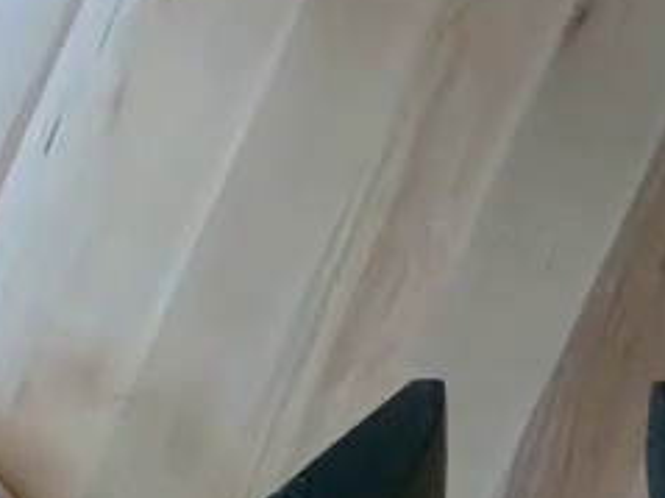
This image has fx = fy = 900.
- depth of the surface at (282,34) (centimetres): 32.8
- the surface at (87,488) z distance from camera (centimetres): 34.5
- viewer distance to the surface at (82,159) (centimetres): 35.9
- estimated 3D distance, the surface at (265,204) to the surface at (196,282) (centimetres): 3.8
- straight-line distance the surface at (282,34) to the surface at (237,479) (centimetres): 15.7
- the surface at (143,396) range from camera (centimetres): 33.9
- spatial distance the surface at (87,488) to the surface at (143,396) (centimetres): 4.1
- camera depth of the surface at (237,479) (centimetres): 32.0
